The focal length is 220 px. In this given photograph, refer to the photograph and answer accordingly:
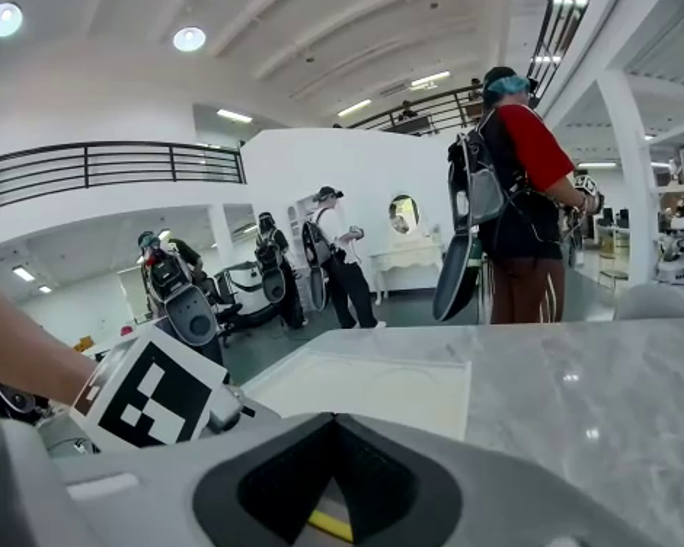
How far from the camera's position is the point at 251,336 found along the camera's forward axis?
9.986 feet

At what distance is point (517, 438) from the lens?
0.163 m

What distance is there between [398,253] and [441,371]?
291.9cm

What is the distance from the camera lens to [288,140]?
12.220 feet

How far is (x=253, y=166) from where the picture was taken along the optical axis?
4.238 m

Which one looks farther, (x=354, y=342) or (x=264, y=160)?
(x=264, y=160)

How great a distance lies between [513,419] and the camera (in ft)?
0.624

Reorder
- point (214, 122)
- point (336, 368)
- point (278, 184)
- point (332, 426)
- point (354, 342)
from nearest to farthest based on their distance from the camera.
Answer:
point (332, 426), point (336, 368), point (354, 342), point (278, 184), point (214, 122)

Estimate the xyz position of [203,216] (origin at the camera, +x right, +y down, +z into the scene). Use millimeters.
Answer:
(-2820, -1250, 4070)

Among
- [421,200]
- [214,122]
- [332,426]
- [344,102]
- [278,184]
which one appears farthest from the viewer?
[344,102]

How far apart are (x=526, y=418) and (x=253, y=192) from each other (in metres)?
5.028

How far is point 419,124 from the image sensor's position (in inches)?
162.17

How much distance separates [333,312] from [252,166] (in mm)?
3458

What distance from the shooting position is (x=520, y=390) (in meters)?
0.231

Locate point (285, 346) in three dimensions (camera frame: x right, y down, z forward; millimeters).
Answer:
(-661, 852, 2423)

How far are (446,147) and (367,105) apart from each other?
502.5cm

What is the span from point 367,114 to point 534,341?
25.852 feet

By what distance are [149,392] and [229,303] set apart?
3.582m

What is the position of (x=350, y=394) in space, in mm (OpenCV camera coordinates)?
(9, 130, 213)

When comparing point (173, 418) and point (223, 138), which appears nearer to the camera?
point (173, 418)

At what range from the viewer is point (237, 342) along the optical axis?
2.883m

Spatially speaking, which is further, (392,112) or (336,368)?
(392,112)

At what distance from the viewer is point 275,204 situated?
162.79 inches
